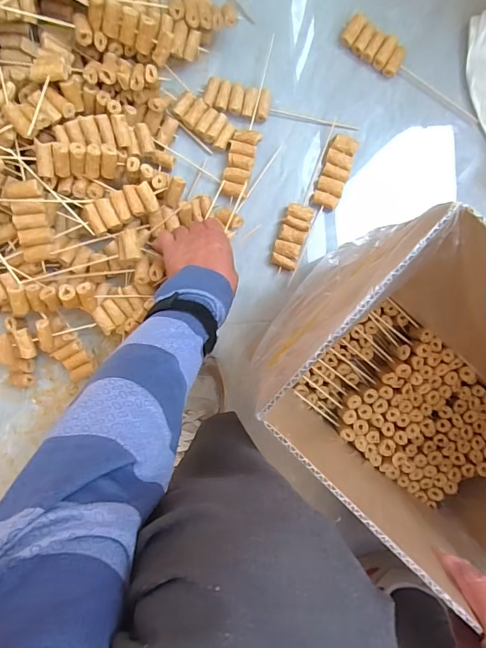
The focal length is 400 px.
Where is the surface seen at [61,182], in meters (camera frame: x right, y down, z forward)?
(-0.229, -0.178, 0.509)

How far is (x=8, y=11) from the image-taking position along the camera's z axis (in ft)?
1.54

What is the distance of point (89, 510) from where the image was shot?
7.81 inches

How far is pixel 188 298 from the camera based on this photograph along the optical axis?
39.2 centimetres

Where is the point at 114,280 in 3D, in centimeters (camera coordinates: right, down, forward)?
(-18.3, -6.2, 57.7)

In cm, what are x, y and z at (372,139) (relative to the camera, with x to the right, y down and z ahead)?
(18.9, -26.8, 58.7)

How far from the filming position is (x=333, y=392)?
21.87 inches

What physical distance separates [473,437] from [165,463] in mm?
467

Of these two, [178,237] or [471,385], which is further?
[471,385]

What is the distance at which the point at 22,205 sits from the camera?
18.88 inches

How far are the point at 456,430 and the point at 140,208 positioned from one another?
520mm

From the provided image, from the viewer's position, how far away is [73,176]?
0.51 m

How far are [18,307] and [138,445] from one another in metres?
0.35

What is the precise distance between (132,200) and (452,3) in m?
0.53

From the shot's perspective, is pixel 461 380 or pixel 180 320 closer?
pixel 180 320

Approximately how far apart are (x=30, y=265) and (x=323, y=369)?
0.41 metres

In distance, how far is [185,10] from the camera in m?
0.51

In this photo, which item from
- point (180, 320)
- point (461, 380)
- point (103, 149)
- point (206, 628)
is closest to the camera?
point (206, 628)

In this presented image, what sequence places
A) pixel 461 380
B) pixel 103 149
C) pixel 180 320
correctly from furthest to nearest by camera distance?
1. pixel 461 380
2. pixel 103 149
3. pixel 180 320

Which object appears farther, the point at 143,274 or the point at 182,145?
the point at 182,145

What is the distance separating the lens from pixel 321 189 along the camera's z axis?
0.57 m

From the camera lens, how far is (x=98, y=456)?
22.5 cm

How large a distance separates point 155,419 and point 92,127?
1.290 feet
